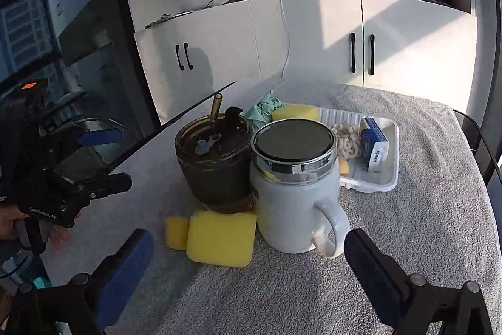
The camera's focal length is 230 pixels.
### Would tapping the white tray at (363, 182) from the right move it closer to the middle of the image?
yes

### To drag a selection box from the center of the white mug to the center of the blue tissue pack in top-origin pixel coordinates, would the y displacement be positive or negative?
negative

### If we want the yellow sponge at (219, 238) and the blue tissue pack less likely to touch, which way should the yellow sponge be nudged sideways in the picture, left or right?
left

### To pass between the white mug and the yellow sponge without going around either, which side of the yellow sponge should the fingers skim past, right or left?
right

### If the camera had to face the blue tissue pack squarely, which way would it rotate, right or left?
right

### With a gradient filter shading the upper part of the frame, which of the blue tissue pack or the yellow sponge receives heavier shading?
the blue tissue pack

